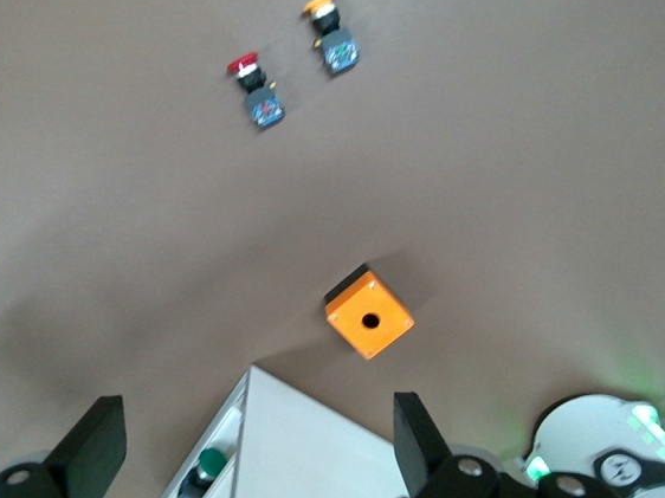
Width of the orange box at (363,311) please.
The orange box at (363,311) has a width of 3.9 in.
The green cap at (211,458) — depth?
In this image, the depth of the green cap at (211,458) is roughly 21.5 in.
